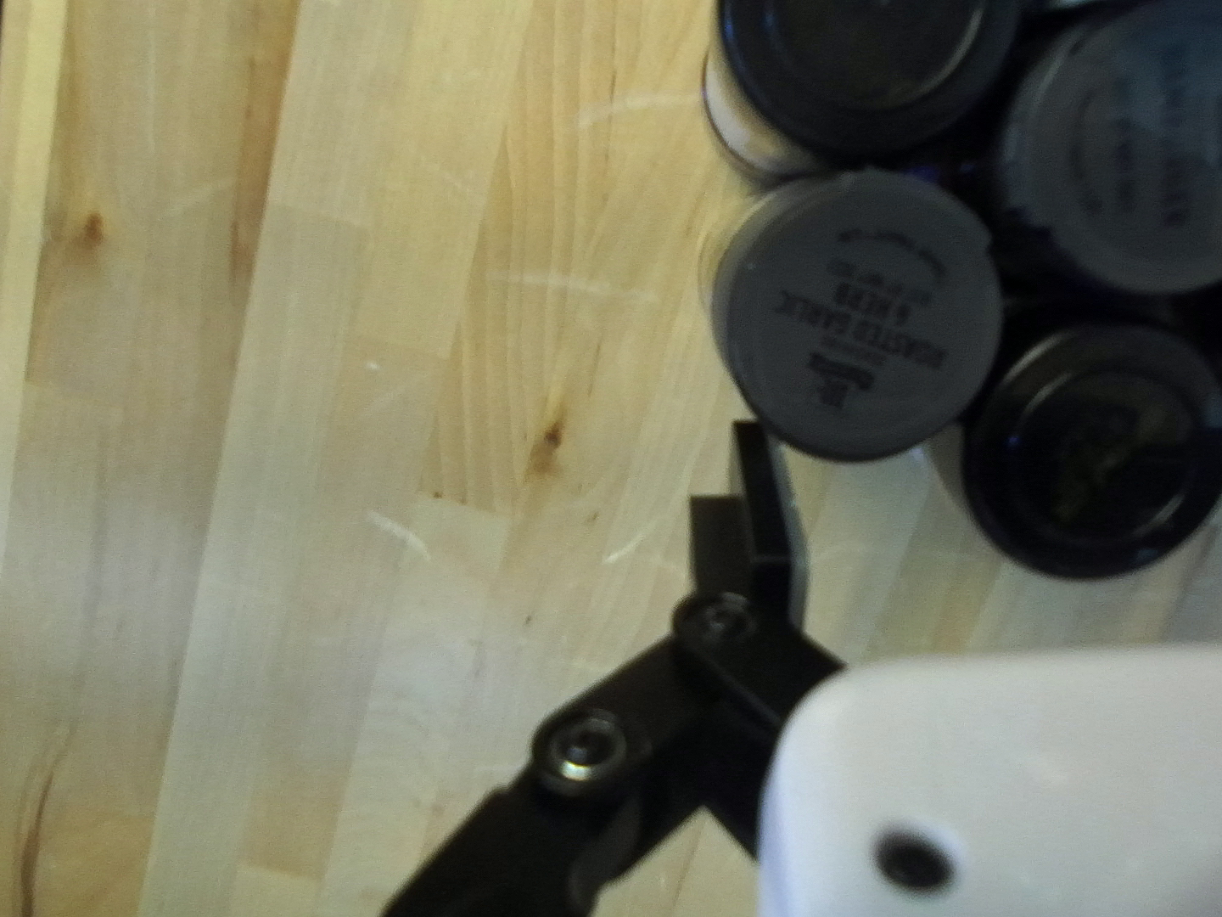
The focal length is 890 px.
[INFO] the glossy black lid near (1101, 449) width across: 4.4 centimetres.
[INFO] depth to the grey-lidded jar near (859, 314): 13.2 centimetres.
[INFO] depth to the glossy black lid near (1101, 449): 14.3 centimetres.
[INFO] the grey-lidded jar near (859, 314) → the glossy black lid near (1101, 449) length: 4.7 centimetres.
